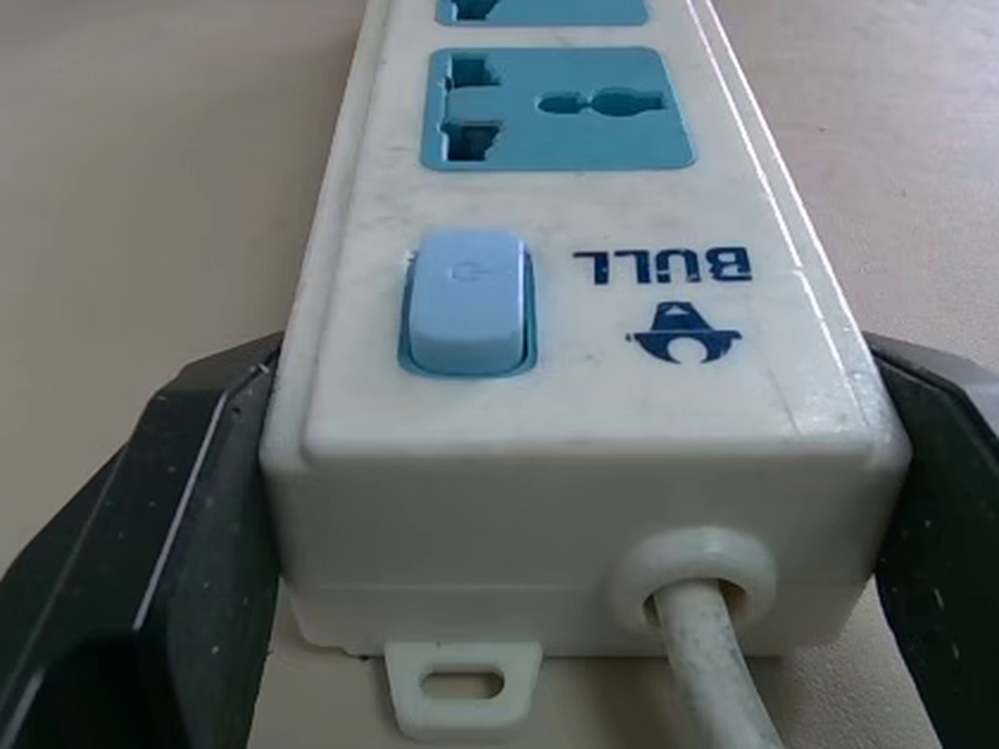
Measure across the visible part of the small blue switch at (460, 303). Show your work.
True size ≈ 1.1 cm
Edge pixels: (407, 303), (526, 303)
Apparent size = 526 - 407 = 119 px
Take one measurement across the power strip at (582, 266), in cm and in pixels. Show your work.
True size ≈ 5.8 cm
Edge pixels: (284, 351), (799, 206)
Apparent size = sqrt((799 - 284)^2 + (351 - 206)^2) = 535 px
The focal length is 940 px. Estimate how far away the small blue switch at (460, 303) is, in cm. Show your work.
Distance from the camera = focal length * true size / apparent size = 940 * 1.1 / 119 = 8.7 cm
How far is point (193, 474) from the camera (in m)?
0.071
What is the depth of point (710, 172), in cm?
11.0
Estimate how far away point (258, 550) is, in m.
0.081
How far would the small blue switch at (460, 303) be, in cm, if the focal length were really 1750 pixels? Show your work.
Distance from the camera = focal length * true size / apparent size = 1750 * 1.1 / 119 = 16.2 cm
